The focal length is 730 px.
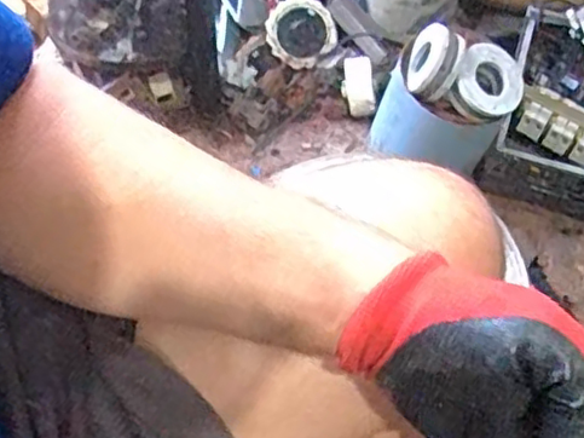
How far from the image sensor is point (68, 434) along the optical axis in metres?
0.365

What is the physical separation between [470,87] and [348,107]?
0.266 metres

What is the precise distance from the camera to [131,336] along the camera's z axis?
1.232 feet

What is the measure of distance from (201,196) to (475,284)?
0.434 ft

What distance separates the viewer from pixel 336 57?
3.676 ft

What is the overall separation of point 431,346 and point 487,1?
1.133 metres

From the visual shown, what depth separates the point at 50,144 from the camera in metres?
0.356

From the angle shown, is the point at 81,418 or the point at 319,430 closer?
the point at 81,418

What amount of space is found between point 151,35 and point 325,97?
0.271 m

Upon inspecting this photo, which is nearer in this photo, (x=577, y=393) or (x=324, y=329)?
(x=577, y=393)

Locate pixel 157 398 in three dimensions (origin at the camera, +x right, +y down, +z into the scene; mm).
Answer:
(-63, 85, 369)

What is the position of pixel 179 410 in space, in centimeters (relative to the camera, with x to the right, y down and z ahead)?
(-5.3, 9.3, 37.6)

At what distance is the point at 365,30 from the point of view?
1.167 meters

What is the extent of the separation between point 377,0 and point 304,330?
2.983ft

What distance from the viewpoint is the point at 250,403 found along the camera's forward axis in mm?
394

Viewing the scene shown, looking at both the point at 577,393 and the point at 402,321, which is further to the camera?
the point at 402,321

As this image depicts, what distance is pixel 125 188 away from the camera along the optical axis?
349mm

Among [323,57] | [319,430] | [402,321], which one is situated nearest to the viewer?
[402,321]

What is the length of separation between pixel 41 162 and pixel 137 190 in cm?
4.7

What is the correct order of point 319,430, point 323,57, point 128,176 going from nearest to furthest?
point 128,176 → point 319,430 → point 323,57

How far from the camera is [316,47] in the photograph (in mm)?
1140

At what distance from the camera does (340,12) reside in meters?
1.164

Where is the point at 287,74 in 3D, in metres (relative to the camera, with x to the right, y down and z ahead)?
(-0.007, -0.228, 1.154)
